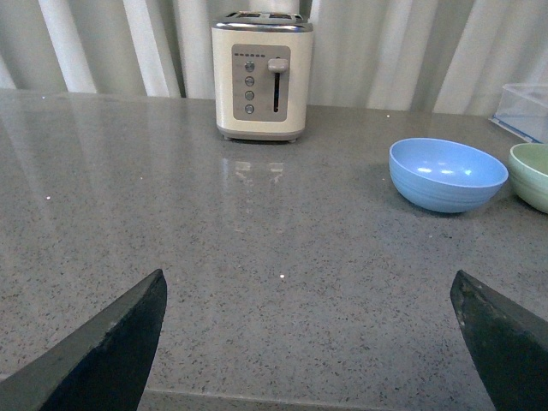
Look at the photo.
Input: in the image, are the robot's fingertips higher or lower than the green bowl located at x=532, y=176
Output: lower
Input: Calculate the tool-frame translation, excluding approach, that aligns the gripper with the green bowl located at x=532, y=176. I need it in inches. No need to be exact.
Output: right 12in, then down 4in
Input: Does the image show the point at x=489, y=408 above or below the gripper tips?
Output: below
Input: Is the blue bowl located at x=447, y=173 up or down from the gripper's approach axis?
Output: down
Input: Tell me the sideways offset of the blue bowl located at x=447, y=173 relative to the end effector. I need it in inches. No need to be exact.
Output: right 9in
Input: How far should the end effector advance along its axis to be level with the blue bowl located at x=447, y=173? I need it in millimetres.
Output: about 349mm
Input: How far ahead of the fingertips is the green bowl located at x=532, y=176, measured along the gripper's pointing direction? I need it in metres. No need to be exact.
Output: about 0.29m
